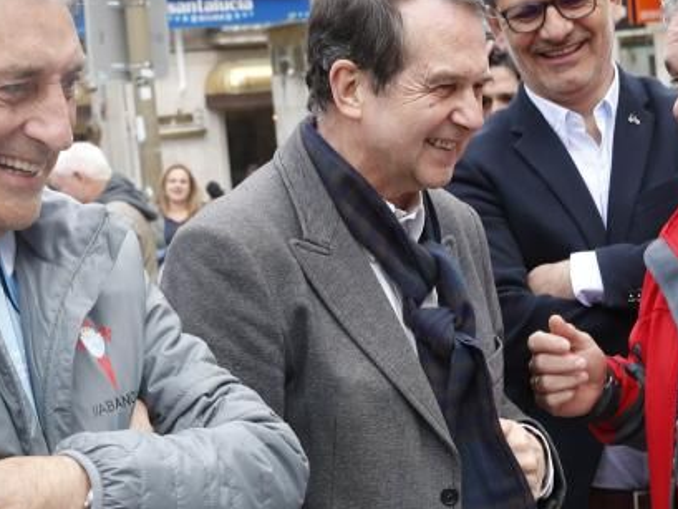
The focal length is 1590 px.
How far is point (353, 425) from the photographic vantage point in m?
2.59

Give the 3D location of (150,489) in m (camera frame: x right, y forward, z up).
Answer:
(-0.23, 1.97, -0.29)

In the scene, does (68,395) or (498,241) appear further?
(498,241)

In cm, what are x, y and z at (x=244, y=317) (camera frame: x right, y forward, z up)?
(-15, 258, -10)

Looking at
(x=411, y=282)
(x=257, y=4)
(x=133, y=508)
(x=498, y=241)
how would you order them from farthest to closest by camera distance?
(x=257, y=4) > (x=498, y=241) > (x=411, y=282) > (x=133, y=508)

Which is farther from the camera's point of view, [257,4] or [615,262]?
[257,4]

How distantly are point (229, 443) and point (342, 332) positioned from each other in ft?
1.87

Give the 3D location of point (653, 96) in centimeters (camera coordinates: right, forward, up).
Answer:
(69, 349, 35)

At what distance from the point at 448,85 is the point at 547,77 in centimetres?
72

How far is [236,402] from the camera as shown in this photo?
2.24 m

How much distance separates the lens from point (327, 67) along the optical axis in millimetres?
2784

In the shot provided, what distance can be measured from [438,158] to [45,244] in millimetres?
818

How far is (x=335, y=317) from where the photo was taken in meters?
2.64

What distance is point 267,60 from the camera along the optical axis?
3049cm

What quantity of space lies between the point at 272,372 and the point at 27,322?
0.52 metres

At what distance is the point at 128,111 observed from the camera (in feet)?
95.0

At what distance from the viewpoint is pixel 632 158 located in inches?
134

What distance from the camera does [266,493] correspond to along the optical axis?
2.11 metres

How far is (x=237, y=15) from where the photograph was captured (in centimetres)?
2937

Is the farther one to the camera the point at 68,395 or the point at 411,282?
the point at 411,282

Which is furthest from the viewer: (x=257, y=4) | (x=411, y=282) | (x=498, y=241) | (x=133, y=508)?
(x=257, y=4)

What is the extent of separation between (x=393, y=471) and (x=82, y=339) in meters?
0.66

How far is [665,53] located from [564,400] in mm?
638
